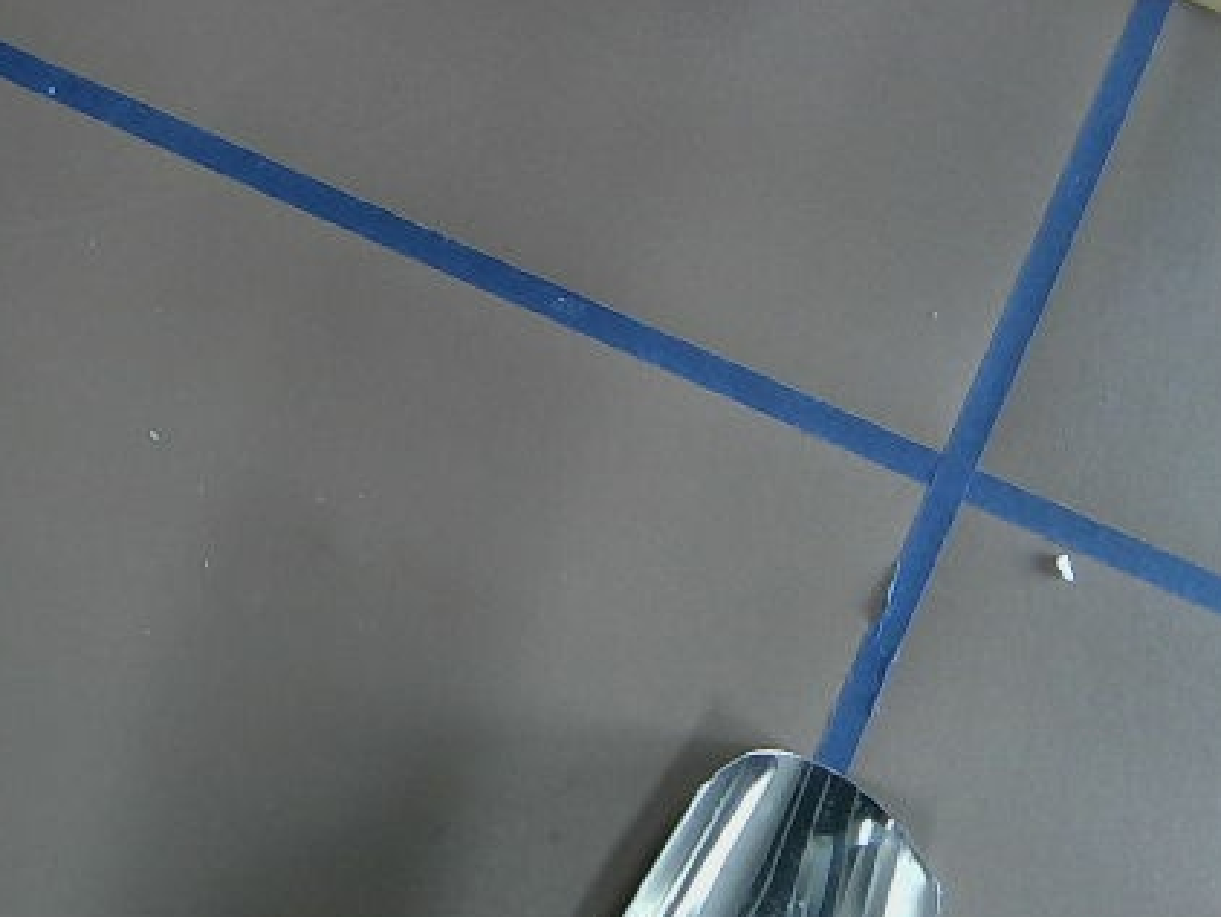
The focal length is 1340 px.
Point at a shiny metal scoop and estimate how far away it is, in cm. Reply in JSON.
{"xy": [788, 892], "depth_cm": 35.6}
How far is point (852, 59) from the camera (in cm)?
39.3
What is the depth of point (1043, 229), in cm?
38.7
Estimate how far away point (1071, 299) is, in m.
0.39
